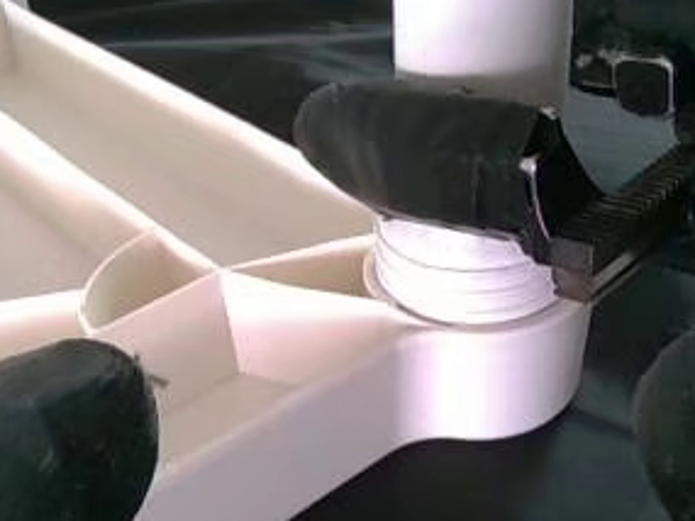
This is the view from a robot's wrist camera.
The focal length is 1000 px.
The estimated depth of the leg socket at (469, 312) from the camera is 0.207m.
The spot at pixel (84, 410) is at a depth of 0.082m.
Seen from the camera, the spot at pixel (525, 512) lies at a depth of 0.216m.
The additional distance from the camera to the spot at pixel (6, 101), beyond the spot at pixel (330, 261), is 0.151m.
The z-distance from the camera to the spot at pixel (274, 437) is 0.195m.
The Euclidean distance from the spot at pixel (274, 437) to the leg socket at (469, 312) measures 0.049m.
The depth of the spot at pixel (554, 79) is 0.195m.
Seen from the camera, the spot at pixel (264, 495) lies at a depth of 0.203m.
